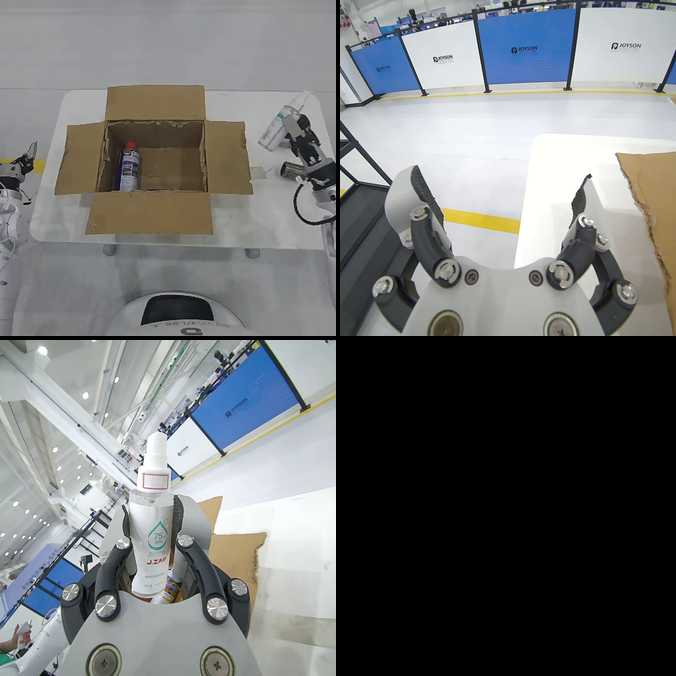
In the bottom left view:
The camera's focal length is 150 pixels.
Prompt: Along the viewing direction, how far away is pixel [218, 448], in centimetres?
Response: 313.0 cm

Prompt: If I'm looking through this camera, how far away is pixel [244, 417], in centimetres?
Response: 246.0 cm

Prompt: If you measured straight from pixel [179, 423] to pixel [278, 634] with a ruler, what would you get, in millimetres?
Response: 3551 mm

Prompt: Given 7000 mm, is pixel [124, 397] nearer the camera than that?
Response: yep

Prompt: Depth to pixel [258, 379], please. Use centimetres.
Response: 199.5 cm

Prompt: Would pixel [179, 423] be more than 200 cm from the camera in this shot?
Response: yep

